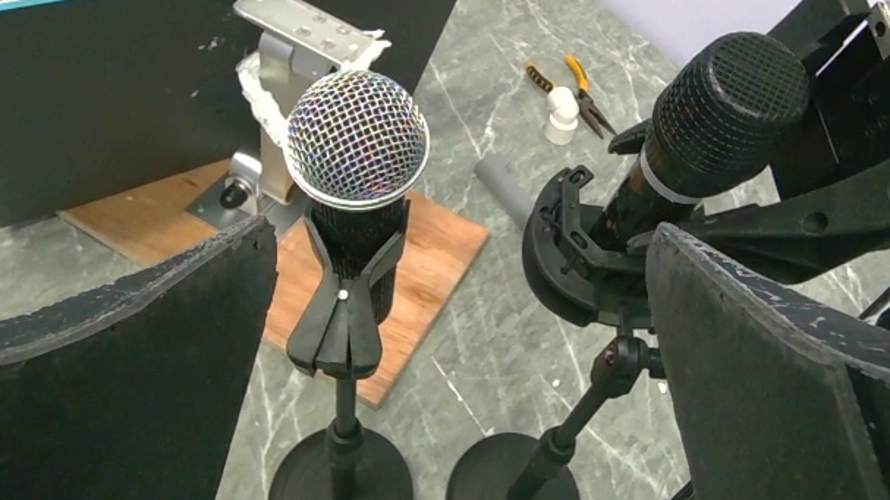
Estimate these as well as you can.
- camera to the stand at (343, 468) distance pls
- Depth: 40.5 cm.
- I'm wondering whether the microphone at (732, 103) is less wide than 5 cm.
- yes
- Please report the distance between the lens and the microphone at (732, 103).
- Its depth is about 20.2 cm.
